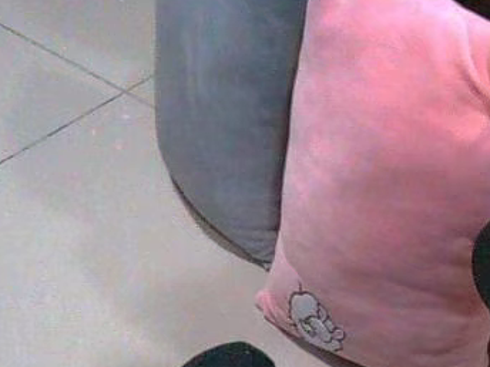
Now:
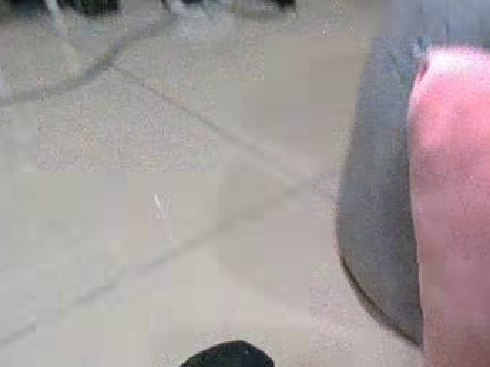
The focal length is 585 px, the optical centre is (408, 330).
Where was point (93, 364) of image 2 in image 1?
out of view
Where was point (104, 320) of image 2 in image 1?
out of view
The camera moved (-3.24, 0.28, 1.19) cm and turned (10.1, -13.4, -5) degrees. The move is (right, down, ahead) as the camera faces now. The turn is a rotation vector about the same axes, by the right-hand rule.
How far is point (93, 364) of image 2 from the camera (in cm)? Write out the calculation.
In image 1: out of view, so can't triangulate
Estimated depth ~ 71.0 cm
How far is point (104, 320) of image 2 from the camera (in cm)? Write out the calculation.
In image 1: out of view, so can't triangulate
Estimated depth ~ 76.1 cm
